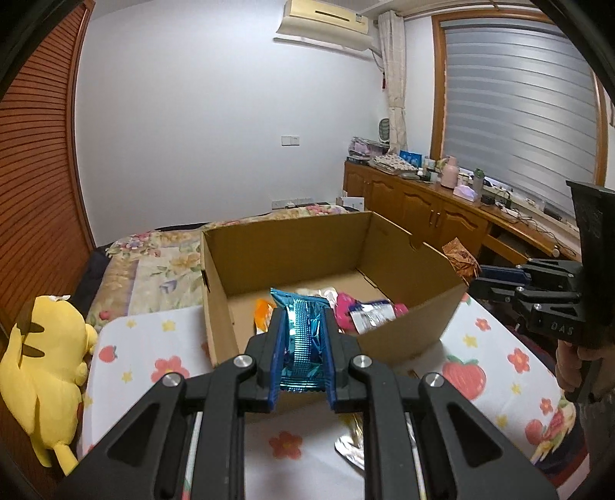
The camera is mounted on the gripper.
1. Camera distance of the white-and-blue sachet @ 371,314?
31.8 cm
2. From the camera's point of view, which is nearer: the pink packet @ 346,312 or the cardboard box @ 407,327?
The cardboard box
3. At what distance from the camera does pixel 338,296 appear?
36.7 cm
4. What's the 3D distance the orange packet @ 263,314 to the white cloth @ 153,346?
17.8 cm
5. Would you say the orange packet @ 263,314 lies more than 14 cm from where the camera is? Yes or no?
Yes
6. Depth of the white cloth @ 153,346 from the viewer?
27.4 cm
